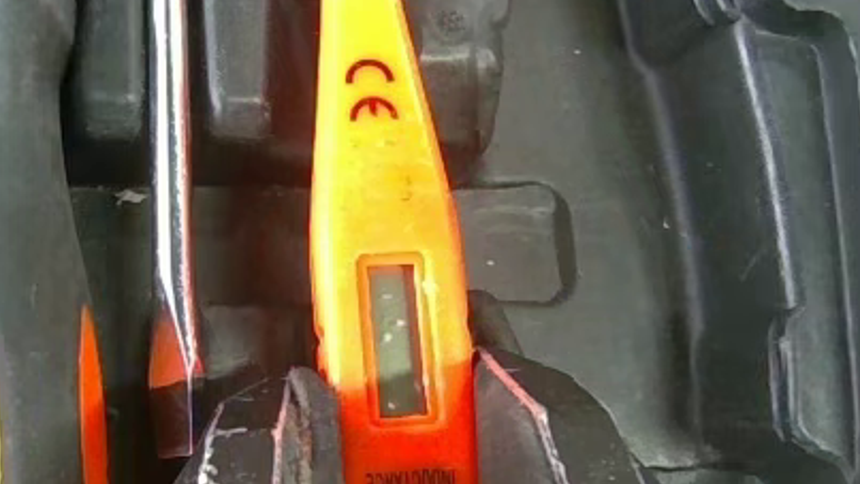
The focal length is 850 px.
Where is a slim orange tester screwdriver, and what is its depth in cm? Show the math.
Pixel: (380, 297)
Endpoints: (316, 311), (465, 296)
Span in the image = sqrt((465 - 316)^2 + (311 - 296)^2) = 150 px
Actual span: about 1.6 cm
Distance = focal length * actual span / span in the image = 850 * 1.6 / 150 = 9.1 cm
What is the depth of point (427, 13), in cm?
10.8
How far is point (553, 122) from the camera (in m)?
0.130
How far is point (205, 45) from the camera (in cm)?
10.6
